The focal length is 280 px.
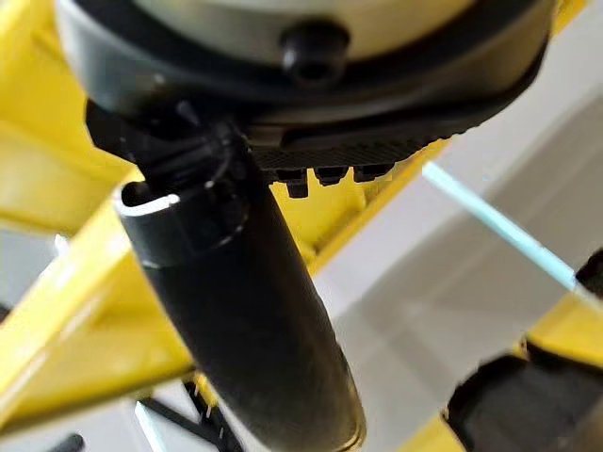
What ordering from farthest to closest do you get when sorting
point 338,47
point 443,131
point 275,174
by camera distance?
point 275,174 > point 443,131 > point 338,47

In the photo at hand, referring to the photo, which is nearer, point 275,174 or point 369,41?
point 369,41

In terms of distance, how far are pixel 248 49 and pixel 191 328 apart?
0.182ft

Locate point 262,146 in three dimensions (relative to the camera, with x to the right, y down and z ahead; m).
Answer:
(-0.009, -0.021, 0.065)

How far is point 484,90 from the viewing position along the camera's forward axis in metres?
0.06

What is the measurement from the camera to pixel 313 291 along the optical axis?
0.251ft

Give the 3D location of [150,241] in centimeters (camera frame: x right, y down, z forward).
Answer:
(-2.9, 0.1, 5.5)

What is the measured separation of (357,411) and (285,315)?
65mm

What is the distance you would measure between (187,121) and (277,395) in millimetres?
71

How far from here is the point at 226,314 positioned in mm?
62

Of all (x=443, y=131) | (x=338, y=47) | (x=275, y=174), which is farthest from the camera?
(x=275, y=174)

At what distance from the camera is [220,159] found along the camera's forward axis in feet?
0.17

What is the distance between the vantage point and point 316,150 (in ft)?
0.23

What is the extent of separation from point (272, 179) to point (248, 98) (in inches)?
1.82

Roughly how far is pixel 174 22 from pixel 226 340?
6.1cm

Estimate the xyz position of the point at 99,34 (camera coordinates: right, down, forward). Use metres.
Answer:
(-0.031, -0.032, 0.044)

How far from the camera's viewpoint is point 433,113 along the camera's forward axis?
62mm

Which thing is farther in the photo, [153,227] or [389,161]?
[389,161]

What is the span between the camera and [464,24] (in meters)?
0.05

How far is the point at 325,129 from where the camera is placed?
64 millimetres

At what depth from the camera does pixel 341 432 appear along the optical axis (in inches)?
3.75

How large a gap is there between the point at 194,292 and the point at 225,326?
0.037 ft

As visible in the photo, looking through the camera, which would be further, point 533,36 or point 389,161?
point 389,161
